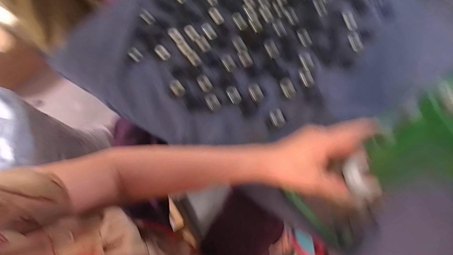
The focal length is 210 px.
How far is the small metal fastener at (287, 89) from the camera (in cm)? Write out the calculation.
Edges: (281, 78), (291, 97)
Real size: about 3.9 cm
Size in pixels = sqrt((291 - 281)^2 + (97 - 78)^2) = 21 px
Distance from the camera = focal length * real size / size in pixels = 210 * 3.9 / 21 = 39.0 cm
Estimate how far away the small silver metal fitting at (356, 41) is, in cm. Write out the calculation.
Edges: (351, 31), (359, 51)
Real size: about 4.3 cm
Size in pixels = sqrt((359 - 351)^2 + (51 - 31)^2) = 22 px
Distance from the camera = focal length * real size / size in pixels = 210 * 4.3 / 22 = 41.0 cm
